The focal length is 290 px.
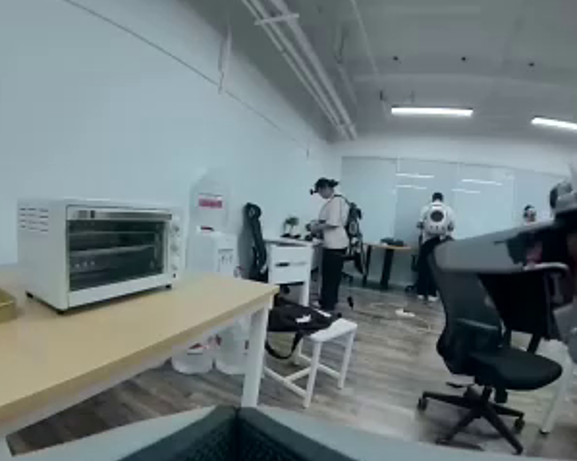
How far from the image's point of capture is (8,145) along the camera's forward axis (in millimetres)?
957

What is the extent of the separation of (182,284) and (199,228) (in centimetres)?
133.2

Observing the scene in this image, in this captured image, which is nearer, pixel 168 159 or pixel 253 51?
pixel 168 159

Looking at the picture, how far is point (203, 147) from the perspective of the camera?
7.654 feet

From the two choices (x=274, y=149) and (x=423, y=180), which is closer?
(x=274, y=149)

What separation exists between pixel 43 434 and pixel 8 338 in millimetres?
1029

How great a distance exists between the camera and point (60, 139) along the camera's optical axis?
120.8cm

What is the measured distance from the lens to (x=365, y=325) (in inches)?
118.44

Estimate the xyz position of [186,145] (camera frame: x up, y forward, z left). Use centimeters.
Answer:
(67.1, 213.2, 76.6)

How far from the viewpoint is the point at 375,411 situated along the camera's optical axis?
1.50 m

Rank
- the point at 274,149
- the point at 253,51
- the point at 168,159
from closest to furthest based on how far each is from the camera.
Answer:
the point at 168,159
the point at 253,51
the point at 274,149

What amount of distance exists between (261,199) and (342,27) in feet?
8.61

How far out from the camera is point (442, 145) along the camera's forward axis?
17.273 ft

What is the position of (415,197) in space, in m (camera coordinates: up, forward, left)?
(0.632, 5.402, -2.371)

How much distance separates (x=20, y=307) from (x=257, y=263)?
8.166 ft

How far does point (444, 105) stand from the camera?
5.06 metres

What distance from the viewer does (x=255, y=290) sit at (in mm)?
1001

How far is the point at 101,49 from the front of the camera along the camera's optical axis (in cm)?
135.8

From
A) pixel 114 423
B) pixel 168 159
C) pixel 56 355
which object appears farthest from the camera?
pixel 168 159

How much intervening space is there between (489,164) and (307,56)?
395.5 cm

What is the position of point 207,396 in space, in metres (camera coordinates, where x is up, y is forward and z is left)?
(-0.951, 1.452, 0.442)

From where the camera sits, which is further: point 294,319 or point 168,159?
point 168,159

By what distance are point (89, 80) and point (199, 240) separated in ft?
4.38
